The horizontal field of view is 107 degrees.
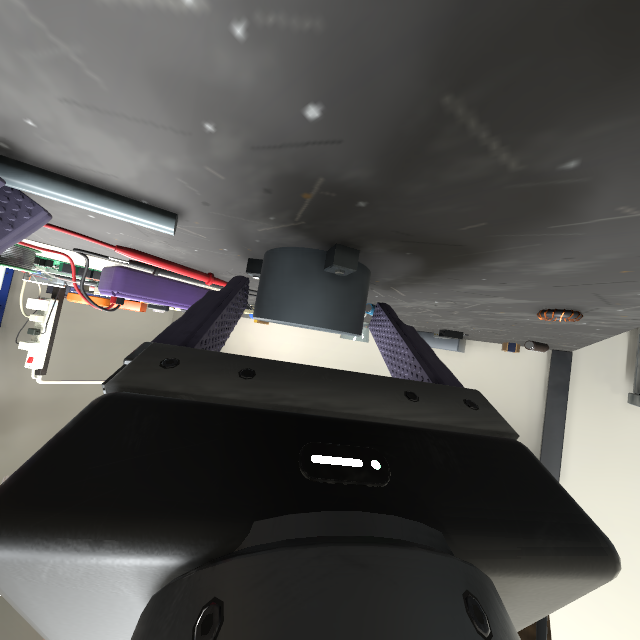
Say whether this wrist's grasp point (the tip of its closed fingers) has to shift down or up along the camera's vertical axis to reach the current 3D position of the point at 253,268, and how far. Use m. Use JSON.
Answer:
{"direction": "up", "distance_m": 0.027}

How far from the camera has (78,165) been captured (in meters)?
0.091

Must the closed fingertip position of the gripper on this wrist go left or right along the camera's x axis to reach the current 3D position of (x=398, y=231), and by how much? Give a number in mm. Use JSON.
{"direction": "right", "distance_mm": 39}

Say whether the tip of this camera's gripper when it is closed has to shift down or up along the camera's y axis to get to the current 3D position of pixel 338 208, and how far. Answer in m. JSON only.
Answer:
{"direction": "up", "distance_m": 0.030}

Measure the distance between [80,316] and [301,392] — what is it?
7.987 ft

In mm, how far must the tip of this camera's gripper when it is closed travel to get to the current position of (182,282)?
302

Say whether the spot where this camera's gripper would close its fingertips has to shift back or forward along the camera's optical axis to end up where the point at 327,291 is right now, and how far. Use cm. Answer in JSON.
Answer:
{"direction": "back", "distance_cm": 4.7}

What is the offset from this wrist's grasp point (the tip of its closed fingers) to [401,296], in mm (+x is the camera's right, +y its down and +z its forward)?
(84, -10, 42)

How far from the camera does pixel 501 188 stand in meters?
0.066

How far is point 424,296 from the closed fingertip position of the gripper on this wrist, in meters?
0.103

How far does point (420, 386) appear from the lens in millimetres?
79

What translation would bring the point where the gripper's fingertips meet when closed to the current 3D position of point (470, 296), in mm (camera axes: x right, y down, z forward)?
(124, -6, 0)

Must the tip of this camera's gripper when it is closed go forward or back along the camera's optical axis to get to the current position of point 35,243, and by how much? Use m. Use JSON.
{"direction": "forward", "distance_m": 0.079}

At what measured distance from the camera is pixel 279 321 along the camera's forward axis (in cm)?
13.9

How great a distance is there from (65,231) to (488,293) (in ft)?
1.061

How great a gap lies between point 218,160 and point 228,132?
0.014 m

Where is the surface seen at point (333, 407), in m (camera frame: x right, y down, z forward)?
(0.004, 0.023, 0.063)

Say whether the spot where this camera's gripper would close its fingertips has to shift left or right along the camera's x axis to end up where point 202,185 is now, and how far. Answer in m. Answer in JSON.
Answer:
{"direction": "left", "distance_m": 0.039}

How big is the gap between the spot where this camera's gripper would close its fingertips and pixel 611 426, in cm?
66.5

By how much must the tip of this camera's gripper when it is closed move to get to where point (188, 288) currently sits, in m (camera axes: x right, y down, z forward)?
(-0.214, -0.040, 0.209)
